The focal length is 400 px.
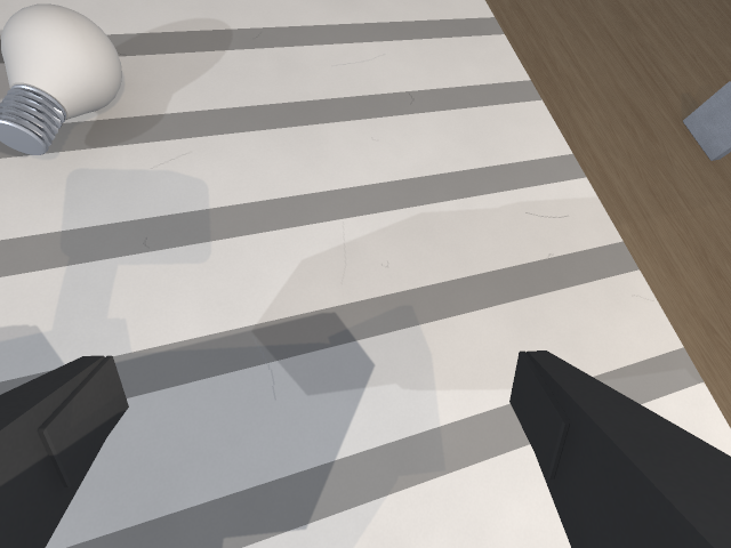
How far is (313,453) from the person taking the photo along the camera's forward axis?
0.419 feet

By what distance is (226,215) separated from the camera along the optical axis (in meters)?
0.156

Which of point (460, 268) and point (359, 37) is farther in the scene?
point (359, 37)

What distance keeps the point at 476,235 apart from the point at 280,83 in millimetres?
115

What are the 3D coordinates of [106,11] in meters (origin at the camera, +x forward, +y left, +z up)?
(0.188, 0.122, 0.123)

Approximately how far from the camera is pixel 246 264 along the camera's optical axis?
149 mm

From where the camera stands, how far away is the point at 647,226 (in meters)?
1.397

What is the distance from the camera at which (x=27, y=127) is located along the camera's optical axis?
5.23 inches

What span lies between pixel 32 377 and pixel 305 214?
10.4 centimetres

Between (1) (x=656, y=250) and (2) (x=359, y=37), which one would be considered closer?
(2) (x=359, y=37)

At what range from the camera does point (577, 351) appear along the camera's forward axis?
0.513 ft

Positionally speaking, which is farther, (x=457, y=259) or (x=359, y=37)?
(x=359, y=37)

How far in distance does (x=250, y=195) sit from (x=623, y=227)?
1.539m

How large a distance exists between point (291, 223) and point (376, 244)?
0.035 m

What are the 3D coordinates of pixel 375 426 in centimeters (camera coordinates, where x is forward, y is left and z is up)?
(13.4, -0.3, -5.1)

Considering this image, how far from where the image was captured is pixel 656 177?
1501 mm

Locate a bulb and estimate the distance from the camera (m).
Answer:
(53, 74), 0.137 m

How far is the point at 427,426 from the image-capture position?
136mm
